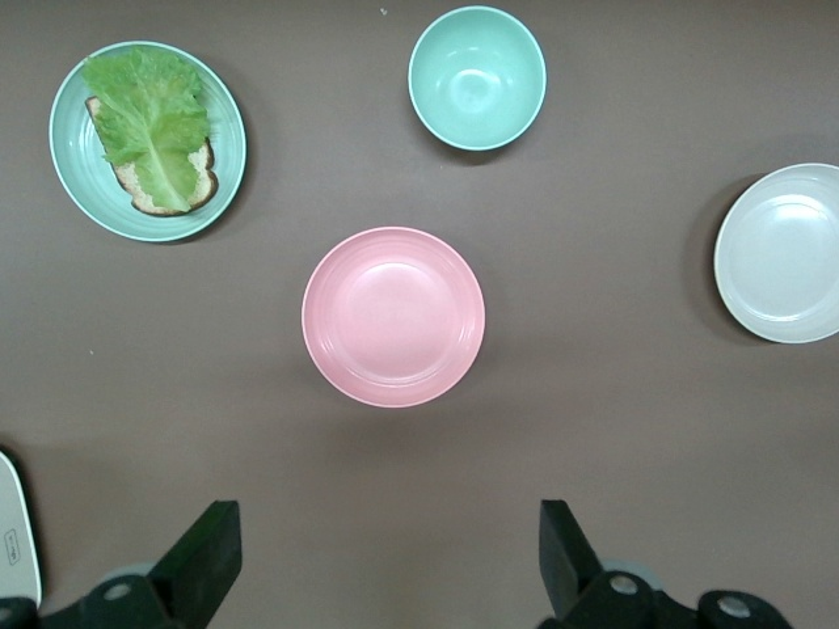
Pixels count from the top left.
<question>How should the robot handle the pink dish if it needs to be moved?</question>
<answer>It should grasp the dish gently by its rim and keep it level while lifting it.</answer>
<question>In the real world, how wide is the pink plate at 393,317?</question>
<answer>About 0.20 m.</answer>
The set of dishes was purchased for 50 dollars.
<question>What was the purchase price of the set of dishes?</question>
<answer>50 dollars</answer>
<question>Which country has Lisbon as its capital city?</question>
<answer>Portugal has Lisbon as its capital city.</answer>
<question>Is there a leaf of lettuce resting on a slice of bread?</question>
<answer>Yes, a green lettuce leaf is lying on top of a slice of bread.</answer>
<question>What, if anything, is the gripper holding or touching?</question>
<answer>Nothing</answer>
